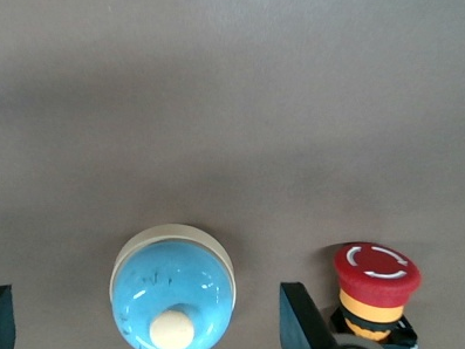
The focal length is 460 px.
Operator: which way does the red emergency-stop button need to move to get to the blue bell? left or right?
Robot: Left
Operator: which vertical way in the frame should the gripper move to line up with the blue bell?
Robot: Down
